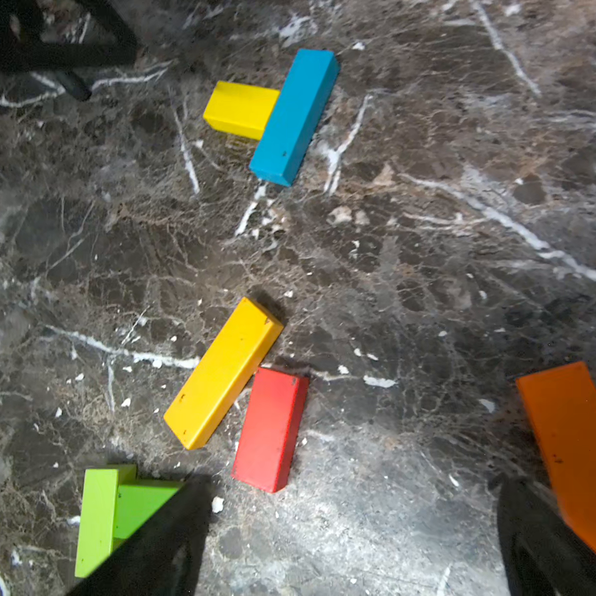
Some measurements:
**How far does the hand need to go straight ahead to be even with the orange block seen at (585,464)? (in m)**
I'd say 0.039 meters.

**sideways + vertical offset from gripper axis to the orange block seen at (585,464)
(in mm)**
Move the gripper 103 millimeters to the right and 34 millimeters down.

